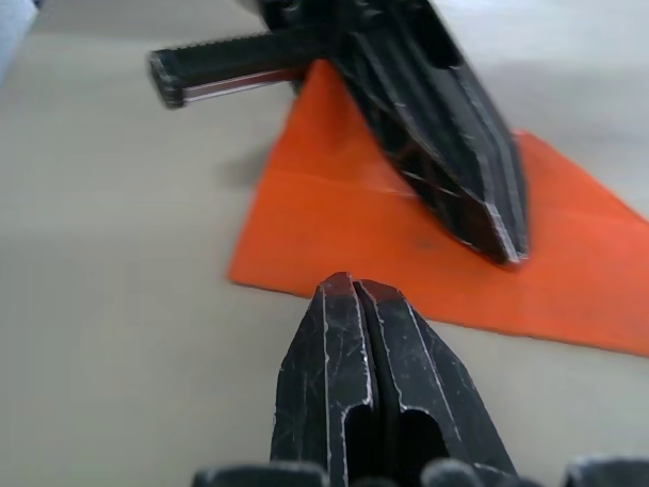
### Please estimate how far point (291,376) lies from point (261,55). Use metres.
That's roughly 0.088 metres.

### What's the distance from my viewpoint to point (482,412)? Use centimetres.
That's 6.1 centimetres.

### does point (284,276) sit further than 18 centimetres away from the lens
No

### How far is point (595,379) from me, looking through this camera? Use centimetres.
Estimated at 9.1 centimetres.

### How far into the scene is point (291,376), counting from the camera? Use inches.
2.6 inches from the camera.

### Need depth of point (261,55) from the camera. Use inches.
Its depth is about 4.5 inches.

